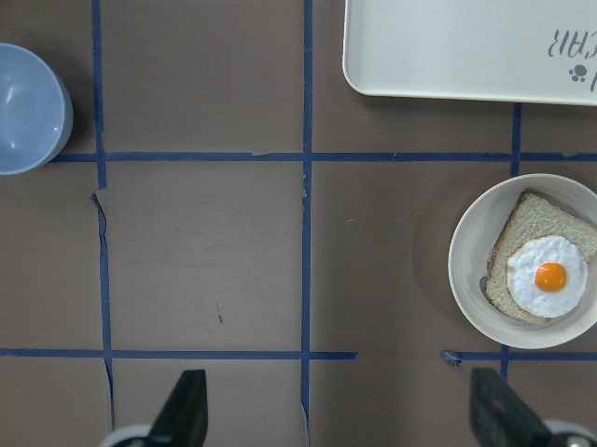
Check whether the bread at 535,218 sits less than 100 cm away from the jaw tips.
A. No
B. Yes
B
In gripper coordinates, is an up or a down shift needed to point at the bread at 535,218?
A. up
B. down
A
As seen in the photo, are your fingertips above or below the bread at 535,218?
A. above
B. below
B
